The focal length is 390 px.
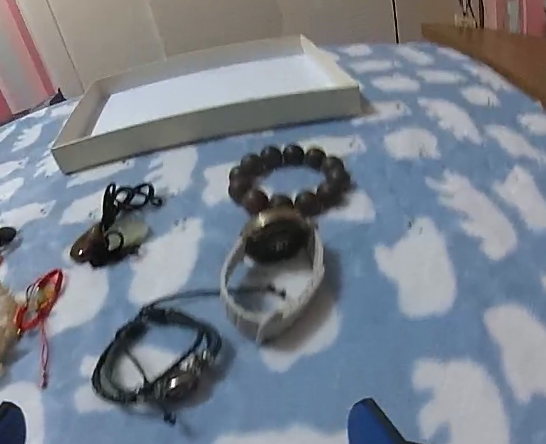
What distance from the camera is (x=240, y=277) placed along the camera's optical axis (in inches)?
9.59

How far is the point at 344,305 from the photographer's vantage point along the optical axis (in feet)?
0.724

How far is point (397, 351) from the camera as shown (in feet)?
0.635

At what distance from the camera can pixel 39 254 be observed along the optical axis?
28.5 centimetres

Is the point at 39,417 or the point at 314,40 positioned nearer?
the point at 39,417

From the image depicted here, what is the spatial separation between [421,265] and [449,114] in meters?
0.238

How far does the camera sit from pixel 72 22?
1.076 m

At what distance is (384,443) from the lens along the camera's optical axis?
0.085 m

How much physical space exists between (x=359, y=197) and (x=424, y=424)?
0.174 meters

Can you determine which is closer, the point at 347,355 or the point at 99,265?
the point at 347,355

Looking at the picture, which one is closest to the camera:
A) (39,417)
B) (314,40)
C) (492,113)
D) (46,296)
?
(39,417)

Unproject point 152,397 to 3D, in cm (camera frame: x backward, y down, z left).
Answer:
(-17.4, 8.8, 5.8)

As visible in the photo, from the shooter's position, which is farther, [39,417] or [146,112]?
[146,112]

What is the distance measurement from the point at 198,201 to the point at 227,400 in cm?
17.5

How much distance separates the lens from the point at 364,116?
0.400 metres

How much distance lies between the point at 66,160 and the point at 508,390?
1.422ft

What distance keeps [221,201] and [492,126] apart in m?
0.307

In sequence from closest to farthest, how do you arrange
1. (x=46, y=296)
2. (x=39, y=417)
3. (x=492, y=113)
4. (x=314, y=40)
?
1. (x=39, y=417)
2. (x=46, y=296)
3. (x=492, y=113)
4. (x=314, y=40)

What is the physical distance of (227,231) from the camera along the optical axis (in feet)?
0.915

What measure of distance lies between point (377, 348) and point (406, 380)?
0.080ft

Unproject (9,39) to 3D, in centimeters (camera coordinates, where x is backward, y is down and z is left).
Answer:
(-150.9, -101.0, 124.7)

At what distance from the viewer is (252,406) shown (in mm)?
176

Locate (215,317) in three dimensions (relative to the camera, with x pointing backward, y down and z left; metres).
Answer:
(-0.221, 0.055, 0.033)
